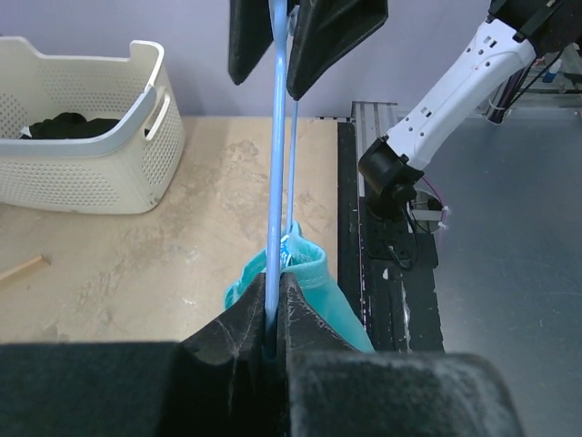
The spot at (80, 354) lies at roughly 3.2 cm from the camera.
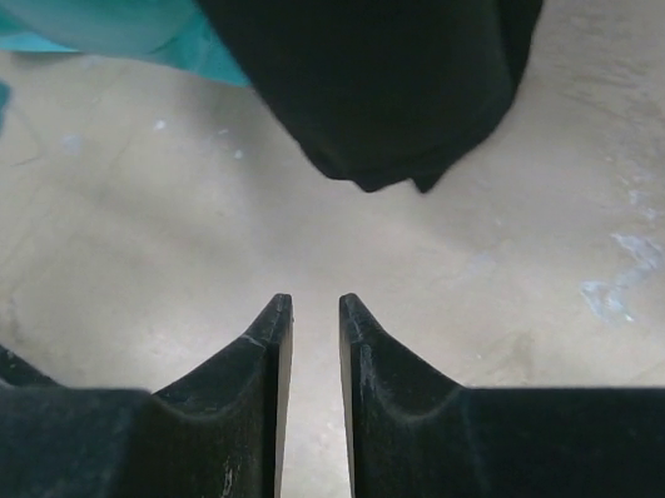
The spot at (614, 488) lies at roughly 3.1 cm from the camera.
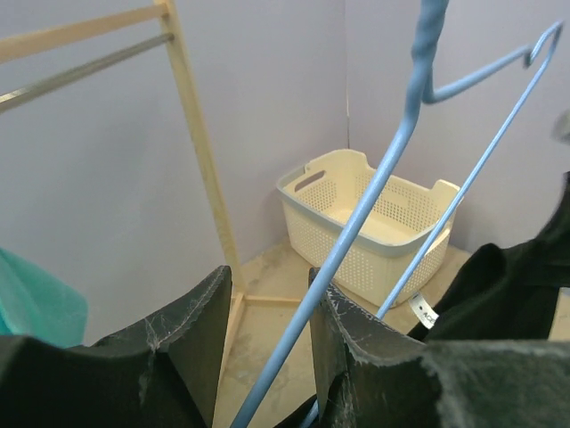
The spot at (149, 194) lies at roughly 67.5 cm from the camera.
